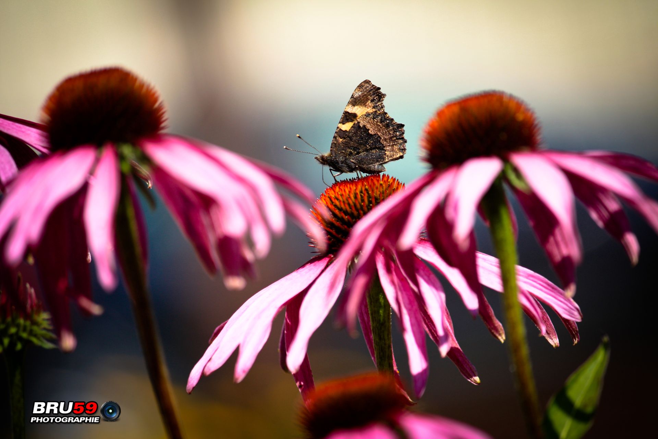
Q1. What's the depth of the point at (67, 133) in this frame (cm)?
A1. 20.1cm

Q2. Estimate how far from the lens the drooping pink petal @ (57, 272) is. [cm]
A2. 19.6cm

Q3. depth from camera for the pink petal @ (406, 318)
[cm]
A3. 22.7cm

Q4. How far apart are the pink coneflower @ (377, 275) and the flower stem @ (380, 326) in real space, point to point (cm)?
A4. 1.6cm

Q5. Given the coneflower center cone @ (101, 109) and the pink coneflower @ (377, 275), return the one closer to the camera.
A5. The coneflower center cone

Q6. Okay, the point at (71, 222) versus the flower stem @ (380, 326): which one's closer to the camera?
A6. The point at (71, 222)

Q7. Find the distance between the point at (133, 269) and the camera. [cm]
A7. 17.6cm

